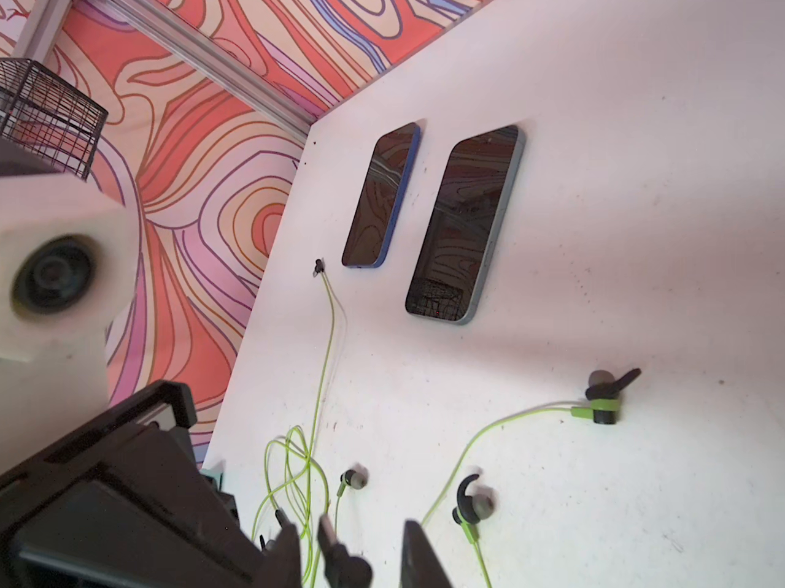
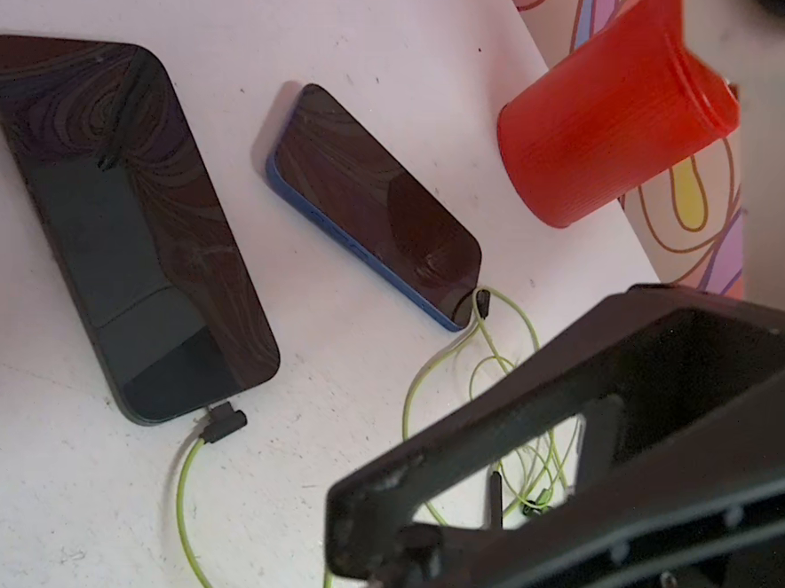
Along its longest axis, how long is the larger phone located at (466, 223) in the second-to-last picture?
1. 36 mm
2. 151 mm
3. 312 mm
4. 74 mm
2
